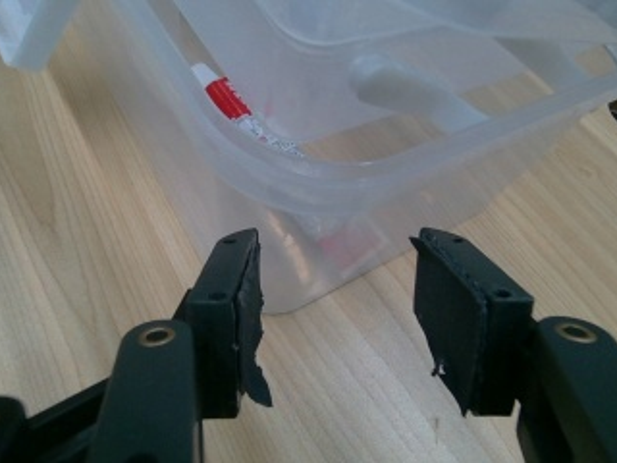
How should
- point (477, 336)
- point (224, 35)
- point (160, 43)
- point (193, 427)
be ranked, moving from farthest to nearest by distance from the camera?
1. point (224, 35)
2. point (160, 43)
3. point (477, 336)
4. point (193, 427)

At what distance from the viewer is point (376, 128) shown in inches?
9.98

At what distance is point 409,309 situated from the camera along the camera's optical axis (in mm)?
197

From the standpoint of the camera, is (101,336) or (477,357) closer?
(477,357)

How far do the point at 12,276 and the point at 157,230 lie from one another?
5.9 cm

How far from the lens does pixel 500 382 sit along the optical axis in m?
0.075

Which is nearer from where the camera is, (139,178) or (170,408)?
(170,408)

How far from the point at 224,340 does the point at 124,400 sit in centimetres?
2.1

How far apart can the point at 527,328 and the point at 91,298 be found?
6.30 inches

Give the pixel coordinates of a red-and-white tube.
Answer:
(228,101)

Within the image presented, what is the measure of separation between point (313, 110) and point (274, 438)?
0.177m

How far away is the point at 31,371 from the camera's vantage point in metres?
0.152

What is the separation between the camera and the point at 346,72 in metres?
0.270

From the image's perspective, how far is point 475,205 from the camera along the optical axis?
226mm

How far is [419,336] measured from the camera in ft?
0.628

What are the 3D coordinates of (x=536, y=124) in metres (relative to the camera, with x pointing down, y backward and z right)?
(-0.032, -0.124, 0.067)

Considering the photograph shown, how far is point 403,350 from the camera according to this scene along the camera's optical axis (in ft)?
0.612

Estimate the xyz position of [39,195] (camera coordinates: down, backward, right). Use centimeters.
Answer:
(-1.6, -18.8, -12.2)
